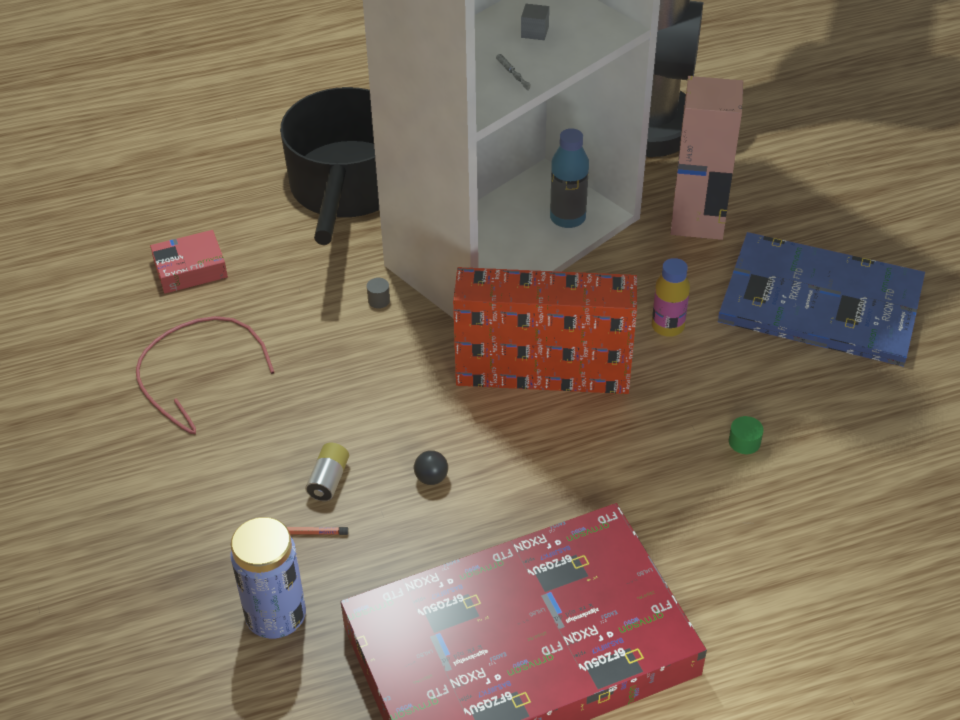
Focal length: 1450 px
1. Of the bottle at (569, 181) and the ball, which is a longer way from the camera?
bottle
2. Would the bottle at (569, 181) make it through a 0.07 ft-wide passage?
no
